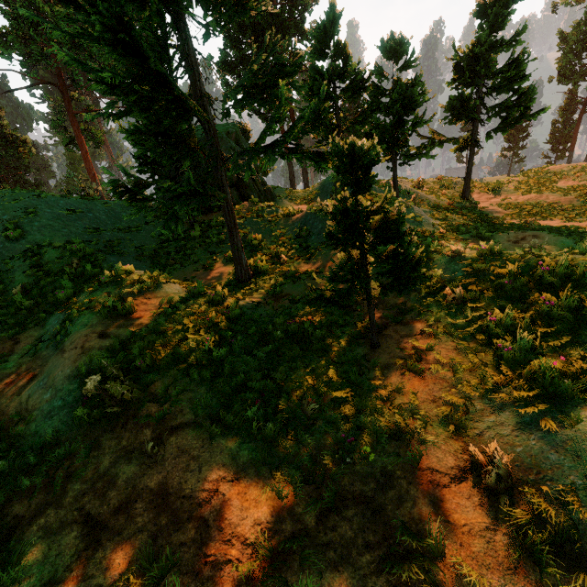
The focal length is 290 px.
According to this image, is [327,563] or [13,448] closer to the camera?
[327,563]

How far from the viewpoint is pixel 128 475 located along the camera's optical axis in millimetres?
3682

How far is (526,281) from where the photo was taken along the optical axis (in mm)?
5590

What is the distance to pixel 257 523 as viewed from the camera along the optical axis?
124 inches

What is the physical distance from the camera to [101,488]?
360cm

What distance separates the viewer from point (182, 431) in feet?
13.7

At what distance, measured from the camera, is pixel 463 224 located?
1447cm

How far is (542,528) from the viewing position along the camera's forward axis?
266cm

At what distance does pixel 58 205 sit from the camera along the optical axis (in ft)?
39.1

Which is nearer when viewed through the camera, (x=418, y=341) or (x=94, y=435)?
(x=94, y=435)

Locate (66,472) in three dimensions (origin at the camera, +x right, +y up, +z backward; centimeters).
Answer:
(-304, -240, -393)

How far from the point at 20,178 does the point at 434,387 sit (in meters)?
65.9

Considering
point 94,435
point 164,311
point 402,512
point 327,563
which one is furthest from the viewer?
point 164,311

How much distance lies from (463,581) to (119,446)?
4.21 metres

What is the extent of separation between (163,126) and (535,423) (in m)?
10.1

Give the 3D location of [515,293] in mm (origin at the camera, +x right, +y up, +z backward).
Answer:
(4115, 9, -5453)

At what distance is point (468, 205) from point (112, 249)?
19688mm

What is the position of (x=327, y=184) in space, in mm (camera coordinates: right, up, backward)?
(2142, 6770, -18281)

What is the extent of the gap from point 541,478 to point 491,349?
84.4 inches

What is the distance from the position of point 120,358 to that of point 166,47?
19.2ft

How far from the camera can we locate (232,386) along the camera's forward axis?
4.94 m

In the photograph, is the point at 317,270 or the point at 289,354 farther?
the point at 317,270

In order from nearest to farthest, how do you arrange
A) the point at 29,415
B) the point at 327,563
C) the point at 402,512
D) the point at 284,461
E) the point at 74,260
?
the point at 327,563 < the point at 402,512 < the point at 284,461 < the point at 29,415 < the point at 74,260
